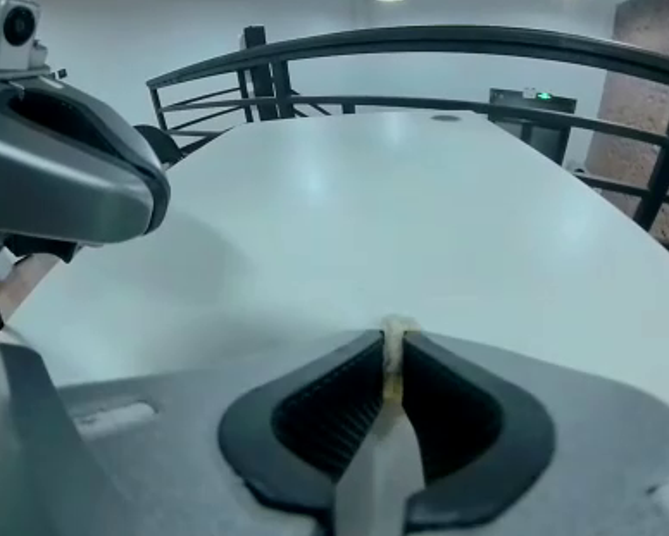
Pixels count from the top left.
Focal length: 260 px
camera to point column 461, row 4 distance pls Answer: ~2.89m
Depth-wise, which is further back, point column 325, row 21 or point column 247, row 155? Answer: point column 325, row 21
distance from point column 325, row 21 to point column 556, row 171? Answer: ~5.80m
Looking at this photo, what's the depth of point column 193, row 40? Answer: ~2.52m
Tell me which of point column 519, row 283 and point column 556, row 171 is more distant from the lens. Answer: point column 556, row 171
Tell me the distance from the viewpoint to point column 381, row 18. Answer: ~3.77m
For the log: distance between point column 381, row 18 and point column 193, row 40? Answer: ~3.85m
